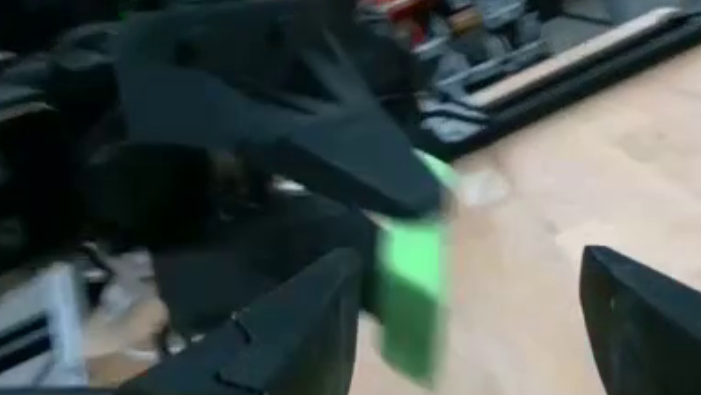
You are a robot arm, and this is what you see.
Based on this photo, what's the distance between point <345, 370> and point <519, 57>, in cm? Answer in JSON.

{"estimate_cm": 219.8}

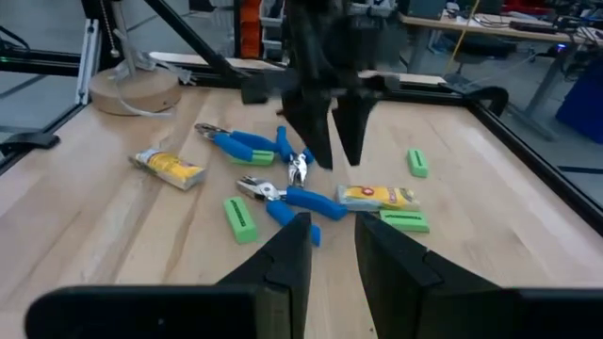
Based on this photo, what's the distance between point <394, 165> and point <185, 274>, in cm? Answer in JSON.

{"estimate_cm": 31.5}

